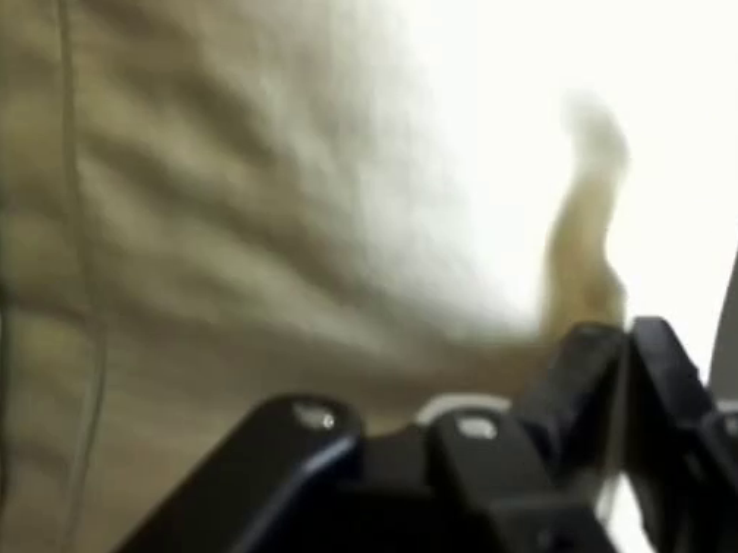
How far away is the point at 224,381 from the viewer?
146 mm

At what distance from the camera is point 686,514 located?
0.430 ft

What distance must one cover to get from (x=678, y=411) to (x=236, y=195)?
0.064 metres

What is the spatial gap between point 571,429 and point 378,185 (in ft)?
0.138

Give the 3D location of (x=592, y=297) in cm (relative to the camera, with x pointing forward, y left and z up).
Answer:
(15.6, -3.3, -0.3)

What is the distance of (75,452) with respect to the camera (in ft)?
0.463

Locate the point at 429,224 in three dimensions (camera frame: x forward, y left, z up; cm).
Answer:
(14.6, -0.8, 0.7)

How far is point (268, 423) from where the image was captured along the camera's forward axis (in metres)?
0.122

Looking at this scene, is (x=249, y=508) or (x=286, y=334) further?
(x=286, y=334)

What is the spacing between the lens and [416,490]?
114 millimetres

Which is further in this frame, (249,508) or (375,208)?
(375,208)

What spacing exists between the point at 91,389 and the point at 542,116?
0.236 ft

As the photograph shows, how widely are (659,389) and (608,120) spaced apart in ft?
0.131

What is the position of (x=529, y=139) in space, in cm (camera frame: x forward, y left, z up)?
(15.0, -2.2, 1.9)

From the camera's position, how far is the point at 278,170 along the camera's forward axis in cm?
14.3

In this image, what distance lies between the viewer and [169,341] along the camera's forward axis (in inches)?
5.65

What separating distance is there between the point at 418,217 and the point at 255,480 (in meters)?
0.049

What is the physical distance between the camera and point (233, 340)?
0.145 m

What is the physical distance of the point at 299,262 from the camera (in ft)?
0.477

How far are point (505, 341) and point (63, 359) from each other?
0.060 meters
